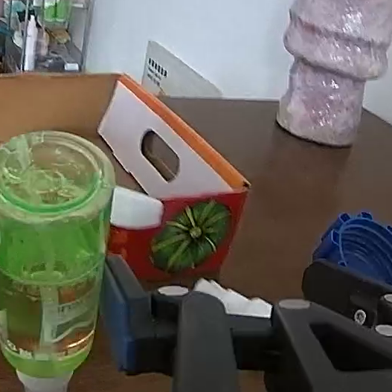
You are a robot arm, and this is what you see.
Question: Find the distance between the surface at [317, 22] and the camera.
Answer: Roughly 622 mm from the viewpoint.

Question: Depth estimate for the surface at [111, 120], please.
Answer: Around 538 mm.

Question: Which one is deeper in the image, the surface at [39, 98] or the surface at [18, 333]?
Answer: I think the surface at [39, 98].

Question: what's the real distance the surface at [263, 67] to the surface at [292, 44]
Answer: I'd say 526 mm.

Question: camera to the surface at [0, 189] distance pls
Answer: 108 mm, roughly.

